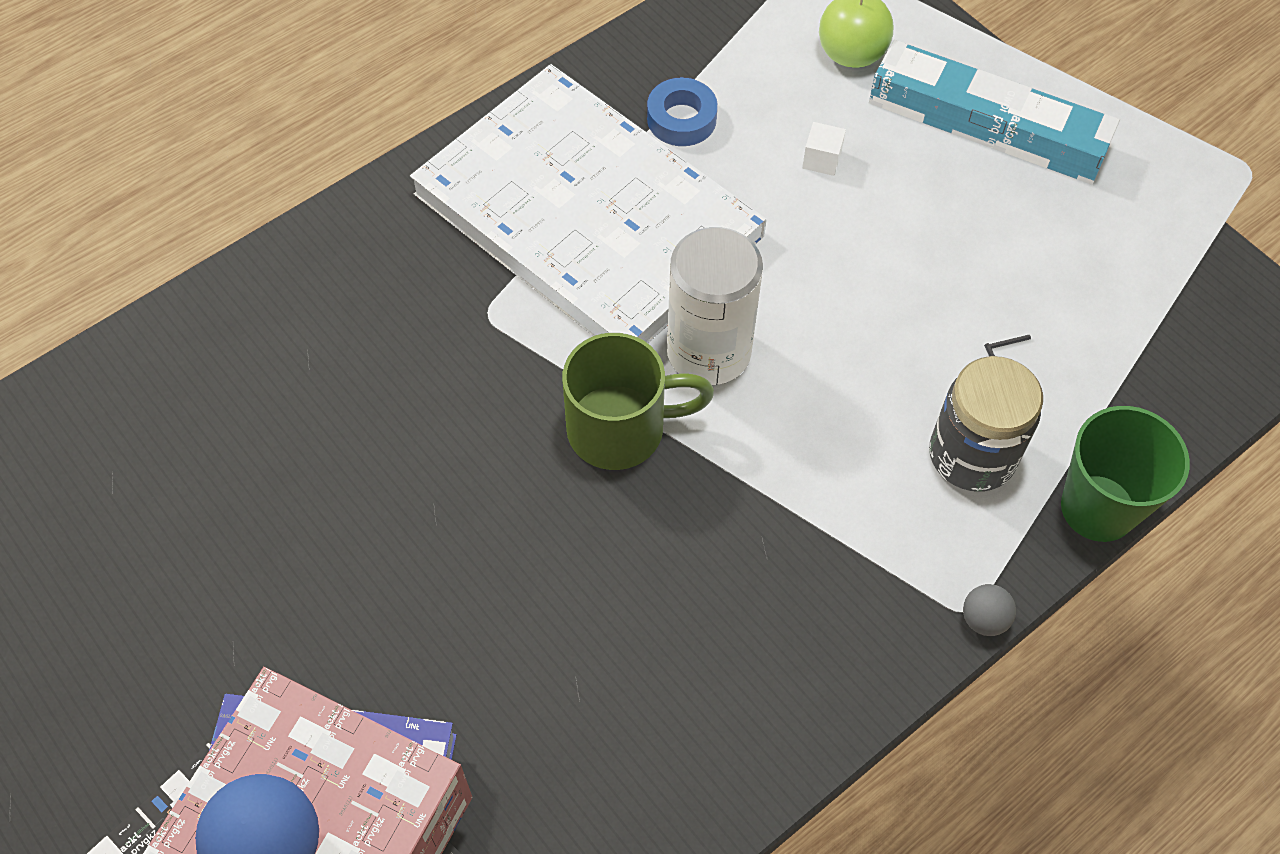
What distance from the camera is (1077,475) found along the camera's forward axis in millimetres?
1016

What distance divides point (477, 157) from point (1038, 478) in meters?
0.516

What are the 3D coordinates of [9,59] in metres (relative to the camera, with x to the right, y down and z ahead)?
(-1.046, -0.610, 2.432)

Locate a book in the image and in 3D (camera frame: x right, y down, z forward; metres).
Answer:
(578, 203), at (-0.050, -0.181, 1.185)

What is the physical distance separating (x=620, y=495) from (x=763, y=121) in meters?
0.377

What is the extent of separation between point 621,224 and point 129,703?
51.5cm

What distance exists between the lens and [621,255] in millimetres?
1160

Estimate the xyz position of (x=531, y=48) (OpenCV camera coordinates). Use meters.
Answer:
(-0.181, -0.632, 2.450)

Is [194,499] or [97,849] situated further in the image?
[194,499]

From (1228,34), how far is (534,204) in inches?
68.82

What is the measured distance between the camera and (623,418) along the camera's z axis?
1030mm

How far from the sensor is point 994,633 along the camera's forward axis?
101.4 centimetres

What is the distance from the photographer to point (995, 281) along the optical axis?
1180 mm

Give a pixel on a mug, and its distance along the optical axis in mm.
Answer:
(617, 390), 1124 mm

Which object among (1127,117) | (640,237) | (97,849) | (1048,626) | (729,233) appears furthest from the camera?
(1048,626)

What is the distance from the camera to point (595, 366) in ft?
3.591

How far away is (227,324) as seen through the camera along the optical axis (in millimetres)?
1159

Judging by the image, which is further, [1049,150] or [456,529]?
[1049,150]

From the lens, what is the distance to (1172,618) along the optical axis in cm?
196.3
